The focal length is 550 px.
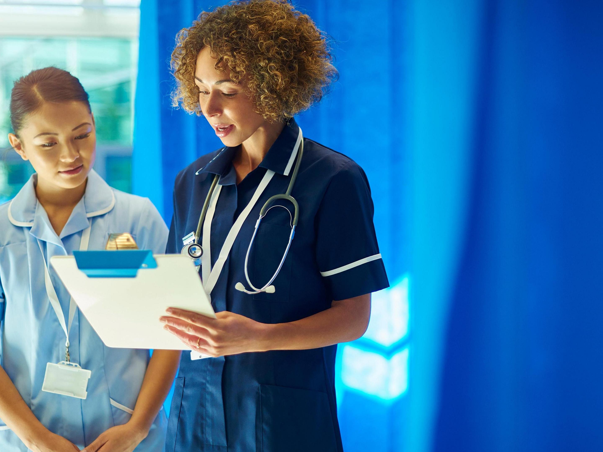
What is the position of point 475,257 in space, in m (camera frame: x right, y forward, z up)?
(0.60, 1.88, -0.11)

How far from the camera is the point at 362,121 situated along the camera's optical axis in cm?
201

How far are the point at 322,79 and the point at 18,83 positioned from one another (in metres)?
0.74

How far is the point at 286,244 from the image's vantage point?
42.2 inches

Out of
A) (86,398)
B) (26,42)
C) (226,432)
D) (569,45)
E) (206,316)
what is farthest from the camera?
(26,42)

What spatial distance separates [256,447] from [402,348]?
1.04 metres

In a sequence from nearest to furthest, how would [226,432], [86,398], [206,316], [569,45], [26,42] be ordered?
[206,316] → [226,432] → [86,398] → [569,45] → [26,42]

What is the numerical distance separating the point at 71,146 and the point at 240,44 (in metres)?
0.50

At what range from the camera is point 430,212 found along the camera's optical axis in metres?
1.89

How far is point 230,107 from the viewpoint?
1.10 meters

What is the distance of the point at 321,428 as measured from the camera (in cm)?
110

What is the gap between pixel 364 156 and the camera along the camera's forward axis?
6.61ft

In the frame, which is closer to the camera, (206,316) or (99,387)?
(206,316)

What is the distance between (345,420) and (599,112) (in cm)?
140

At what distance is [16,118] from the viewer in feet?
4.42

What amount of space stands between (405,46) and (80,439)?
5.15 ft

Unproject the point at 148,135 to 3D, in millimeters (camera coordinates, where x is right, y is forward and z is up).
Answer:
(-551, 2020, 326)

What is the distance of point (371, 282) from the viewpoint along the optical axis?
42.5 inches

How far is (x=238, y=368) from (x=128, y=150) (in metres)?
1.95

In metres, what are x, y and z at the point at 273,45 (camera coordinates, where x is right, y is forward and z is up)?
(-0.06, 1.12, 0.36)

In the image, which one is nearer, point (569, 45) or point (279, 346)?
point (279, 346)

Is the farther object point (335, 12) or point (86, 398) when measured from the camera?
point (335, 12)

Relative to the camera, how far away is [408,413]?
1950 mm
